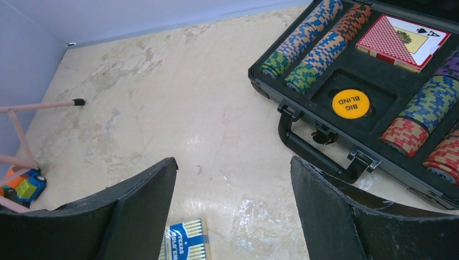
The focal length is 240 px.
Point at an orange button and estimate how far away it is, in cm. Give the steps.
Location: (351, 104)
Edges: (332, 104), (369, 104)
Apparent size = 369 - 332 = 37 px
True size: about 5.0 cm
Depth = focal length * true size / apparent size = 240 * 5.0 / 37 = 32.4 cm
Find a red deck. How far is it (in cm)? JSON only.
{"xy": [403, 42], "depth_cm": 31.8}
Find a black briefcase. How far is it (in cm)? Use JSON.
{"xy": [269, 85], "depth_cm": 37.5}
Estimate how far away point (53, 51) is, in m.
0.797
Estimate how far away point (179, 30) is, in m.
0.613
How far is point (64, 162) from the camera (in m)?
0.587
